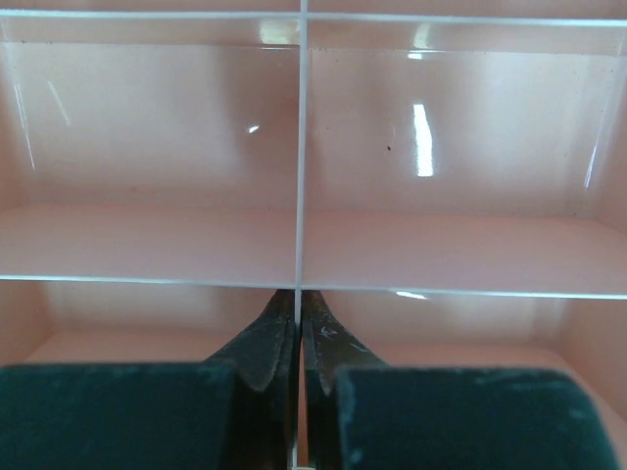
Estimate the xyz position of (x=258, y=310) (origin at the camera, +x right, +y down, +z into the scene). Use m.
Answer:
(-0.024, 0.033, 0.185)

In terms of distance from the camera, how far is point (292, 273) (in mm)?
123

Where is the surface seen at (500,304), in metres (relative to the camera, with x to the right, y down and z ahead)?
(0.083, 0.031, 0.188)

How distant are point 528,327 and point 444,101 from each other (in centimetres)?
10.9

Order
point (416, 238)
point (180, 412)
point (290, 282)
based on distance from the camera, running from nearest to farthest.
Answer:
point (180, 412)
point (290, 282)
point (416, 238)

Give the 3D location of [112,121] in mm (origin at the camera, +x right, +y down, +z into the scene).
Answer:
(-80, -45, 166)

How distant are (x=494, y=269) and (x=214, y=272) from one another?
0.270 ft

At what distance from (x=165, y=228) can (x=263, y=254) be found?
0.044 m

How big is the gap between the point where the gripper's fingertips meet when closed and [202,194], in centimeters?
6.1

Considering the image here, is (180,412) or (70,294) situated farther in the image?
(70,294)

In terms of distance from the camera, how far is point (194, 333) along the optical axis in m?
0.188

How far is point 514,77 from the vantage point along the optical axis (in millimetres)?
160

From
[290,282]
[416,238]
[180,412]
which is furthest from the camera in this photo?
[416,238]

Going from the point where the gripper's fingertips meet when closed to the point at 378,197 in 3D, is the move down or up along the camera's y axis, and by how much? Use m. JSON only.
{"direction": "up", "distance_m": 0.036}

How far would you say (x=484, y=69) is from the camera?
0.160m

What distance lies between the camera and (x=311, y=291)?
0.127 m

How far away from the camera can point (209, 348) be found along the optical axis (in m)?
0.181

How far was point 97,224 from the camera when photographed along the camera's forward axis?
6.03 inches

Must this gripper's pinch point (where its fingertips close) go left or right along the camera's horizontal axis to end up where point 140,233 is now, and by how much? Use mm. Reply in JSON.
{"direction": "left", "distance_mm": 56}

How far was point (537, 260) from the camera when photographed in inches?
5.24

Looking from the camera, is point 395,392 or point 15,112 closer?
point 395,392

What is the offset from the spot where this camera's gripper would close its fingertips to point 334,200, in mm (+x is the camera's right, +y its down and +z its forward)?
(13, -35, 26)

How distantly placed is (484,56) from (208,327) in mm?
159

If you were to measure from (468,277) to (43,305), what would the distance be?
6.91 inches

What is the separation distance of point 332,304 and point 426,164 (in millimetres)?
71

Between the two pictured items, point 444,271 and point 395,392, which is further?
point 444,271

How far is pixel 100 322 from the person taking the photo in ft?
0.617
